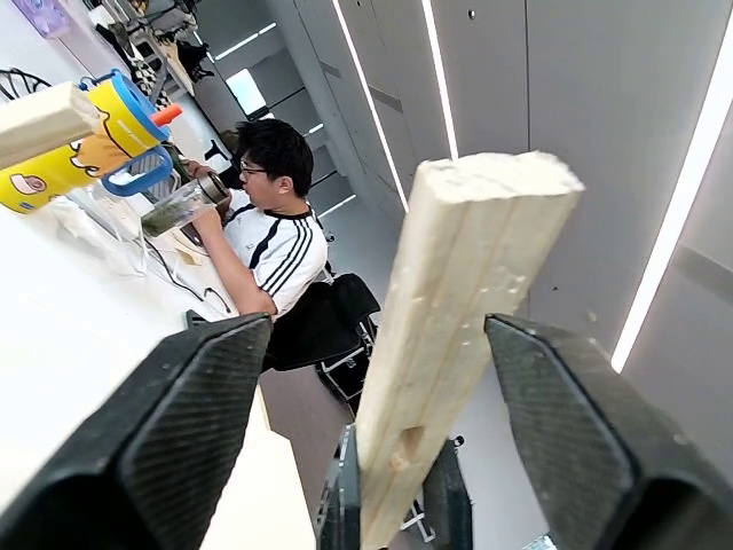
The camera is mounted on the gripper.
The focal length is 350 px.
[request] Let me know the depth of the stool leg seen at x=458, y=344. Measure in cm. Number only.
[reply] 9.8
[request] Which is nearest the camera out of the spot at pixel x=178, y=265 and the spot at pixel x=234, y=245?
[reply] spot at pixel x=178, y=265
[request] How far into the scene is the spot at pixel x=91, y=109, counting from the camera? Measure in cm. Number only.
[reply] 19.3
[request] Guess how far the spot at pixel x=68, y=202 is from the lens. Measure in cm. Number only.
[reply] 52.1
[request] What's the depth of the spot at pixel x=113, y=191 in this frame? Measure in cm. Number only.
[reply] 51.3
